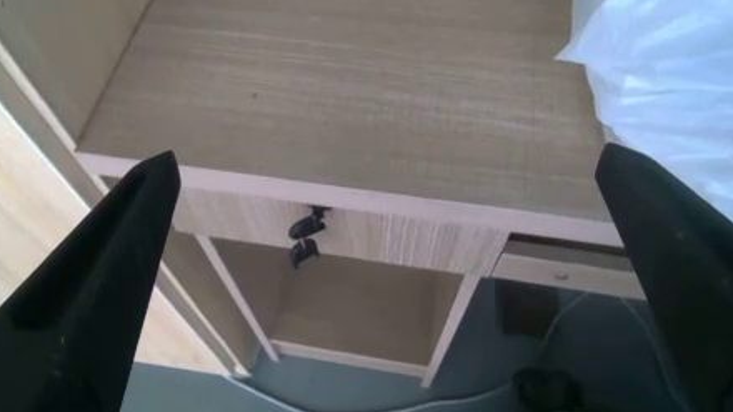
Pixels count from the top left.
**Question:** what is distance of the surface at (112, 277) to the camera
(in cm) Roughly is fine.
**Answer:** 9 cm

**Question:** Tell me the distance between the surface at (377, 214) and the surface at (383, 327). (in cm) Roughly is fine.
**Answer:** 53 cm

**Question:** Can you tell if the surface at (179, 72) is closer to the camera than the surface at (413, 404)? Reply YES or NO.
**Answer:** YES

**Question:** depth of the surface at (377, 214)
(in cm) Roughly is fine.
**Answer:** 41 cm

